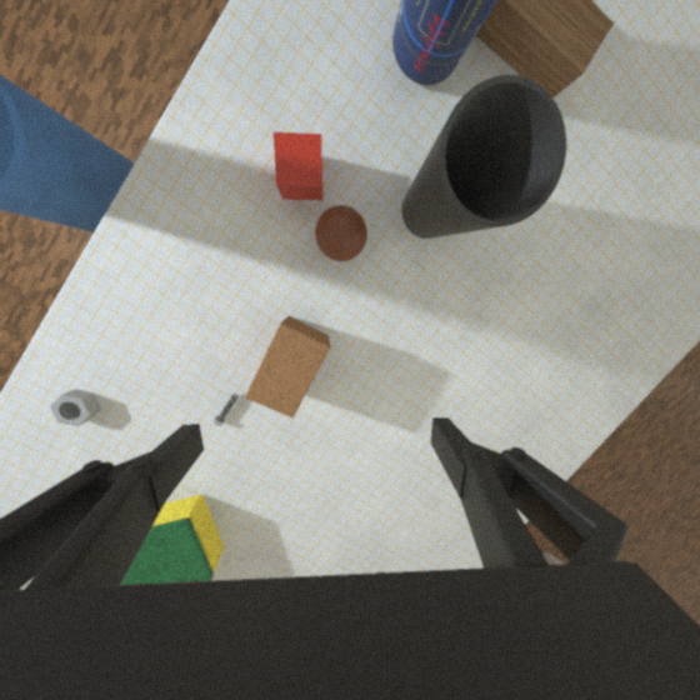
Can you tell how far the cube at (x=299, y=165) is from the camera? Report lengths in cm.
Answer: Approx. 18.7 cm.
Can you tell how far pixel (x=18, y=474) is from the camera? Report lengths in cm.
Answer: Approx. 24.8 cm.
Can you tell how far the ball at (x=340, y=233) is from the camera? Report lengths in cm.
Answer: Approx. 19.2 cm.
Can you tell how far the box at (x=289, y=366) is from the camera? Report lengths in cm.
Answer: Approx. 19.9 cm.
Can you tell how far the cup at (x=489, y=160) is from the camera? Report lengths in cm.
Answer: Approx. 17.8 cm.
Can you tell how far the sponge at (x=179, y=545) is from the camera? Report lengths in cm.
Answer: Approx. 24.1 cm.
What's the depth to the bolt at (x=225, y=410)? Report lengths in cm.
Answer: Approx. 24.6 cm.
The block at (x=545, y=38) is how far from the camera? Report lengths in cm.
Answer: Approx. 18.7 cm.
